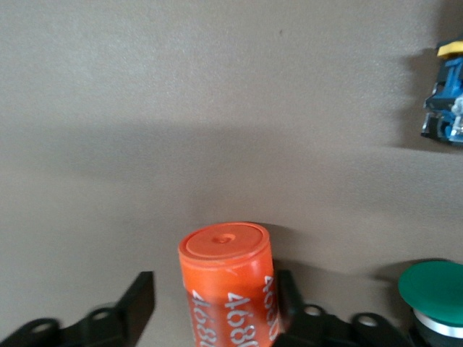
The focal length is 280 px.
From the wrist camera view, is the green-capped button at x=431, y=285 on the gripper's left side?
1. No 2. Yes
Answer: 1
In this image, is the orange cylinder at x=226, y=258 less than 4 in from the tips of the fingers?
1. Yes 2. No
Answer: 1
